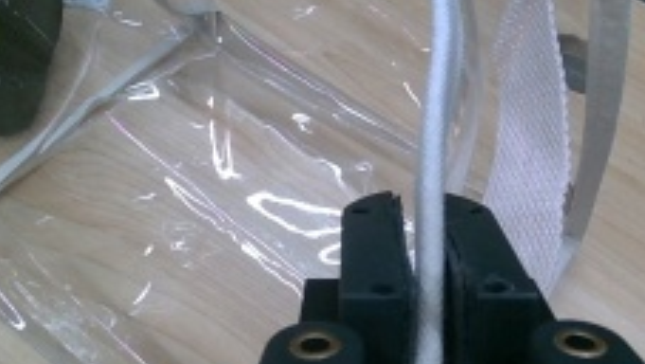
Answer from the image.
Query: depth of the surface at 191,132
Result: It's roughly 32.9 cm from the lens.
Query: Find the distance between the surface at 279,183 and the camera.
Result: 31.7 cm from the camera.
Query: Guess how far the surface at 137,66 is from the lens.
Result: Looks like 34.9 cm.
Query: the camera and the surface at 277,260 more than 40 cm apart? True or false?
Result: False
